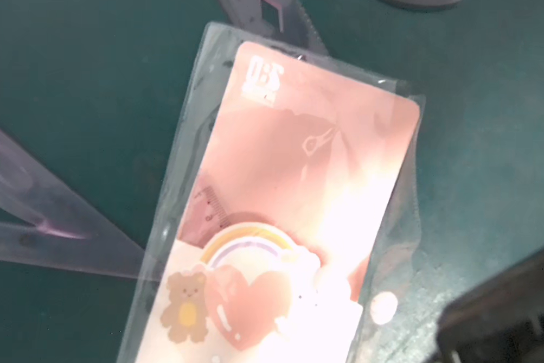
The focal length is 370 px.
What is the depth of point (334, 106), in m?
0.149
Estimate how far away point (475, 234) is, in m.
0.160
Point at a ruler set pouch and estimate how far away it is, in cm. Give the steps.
Position in the image: (287, 226)
Edge pixels: (145, 257), (387, 320)
Size in pixels = sqrt((387 - 145)^2 + (320 - 257)^2) = 250 px
Real size: about 10.1 cm
Distance from the camera = focal length * real size / size in pixels = 370 * 10.1 / 250 = 14.9 cm
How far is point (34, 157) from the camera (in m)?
0.139
